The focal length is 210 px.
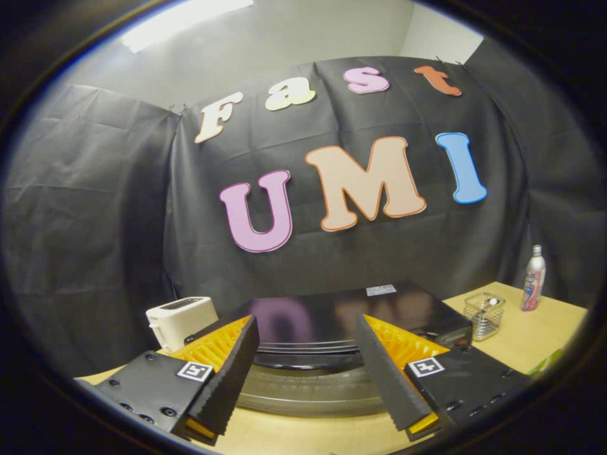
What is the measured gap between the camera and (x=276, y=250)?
71.9 centimetres

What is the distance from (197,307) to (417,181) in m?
0.838

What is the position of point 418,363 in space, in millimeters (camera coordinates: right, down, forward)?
(51, 69, 62)

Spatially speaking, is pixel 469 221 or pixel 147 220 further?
pixel 147 220

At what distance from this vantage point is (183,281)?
0.824 m

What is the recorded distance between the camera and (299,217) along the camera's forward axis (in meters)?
0.696

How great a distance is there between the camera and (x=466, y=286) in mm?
545

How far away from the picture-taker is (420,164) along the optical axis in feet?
1.969

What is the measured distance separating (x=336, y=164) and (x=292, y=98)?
0.441 m

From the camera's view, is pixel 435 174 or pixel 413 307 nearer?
pixel 413 307

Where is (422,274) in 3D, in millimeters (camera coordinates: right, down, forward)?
(394, 176, 591)

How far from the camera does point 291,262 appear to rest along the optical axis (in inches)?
27.67

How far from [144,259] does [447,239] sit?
1197 mm

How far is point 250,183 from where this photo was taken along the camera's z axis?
0.761 m

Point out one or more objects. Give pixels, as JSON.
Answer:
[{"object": "table", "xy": [532, 341]}]

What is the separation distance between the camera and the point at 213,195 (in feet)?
2.660

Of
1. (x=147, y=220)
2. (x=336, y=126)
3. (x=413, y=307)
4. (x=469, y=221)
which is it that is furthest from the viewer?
(x=147, y=220)

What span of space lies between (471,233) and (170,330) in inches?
38.92
